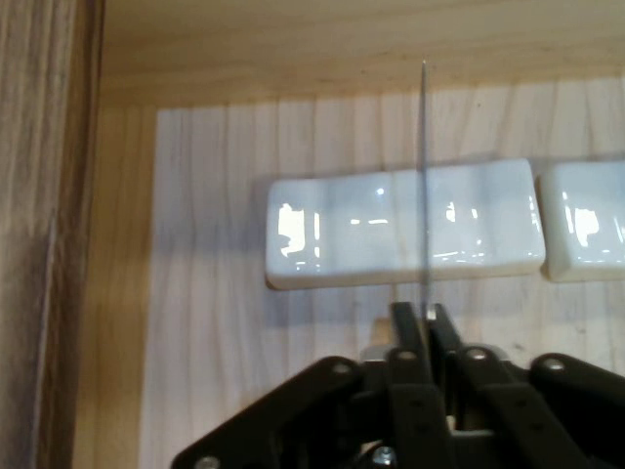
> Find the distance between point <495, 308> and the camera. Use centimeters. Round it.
25
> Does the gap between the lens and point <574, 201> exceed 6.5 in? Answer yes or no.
Yes
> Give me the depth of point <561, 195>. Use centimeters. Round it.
23
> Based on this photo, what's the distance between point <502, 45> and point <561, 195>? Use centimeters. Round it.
6
